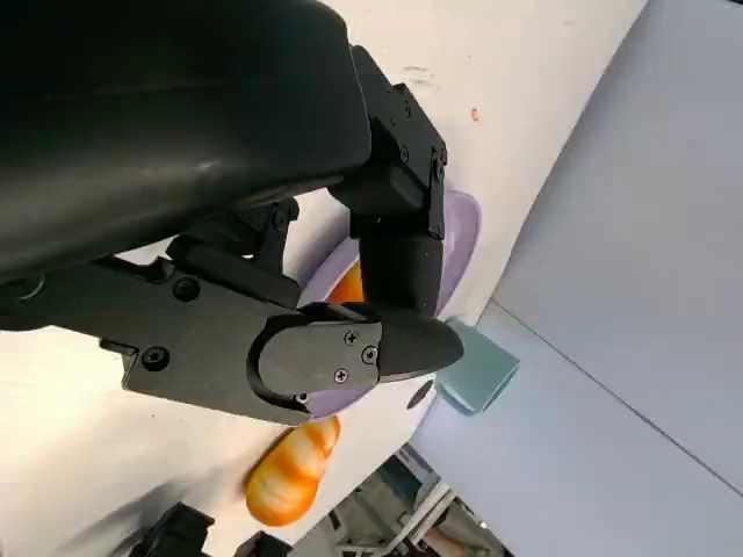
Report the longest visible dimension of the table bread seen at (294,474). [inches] 4.0 in.
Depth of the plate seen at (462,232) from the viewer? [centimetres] 36.1 cm.
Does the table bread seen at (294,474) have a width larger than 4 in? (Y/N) N.
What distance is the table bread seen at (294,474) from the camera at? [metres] 0.354 m.
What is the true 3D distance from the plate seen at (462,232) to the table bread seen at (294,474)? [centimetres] 23.0 cm.
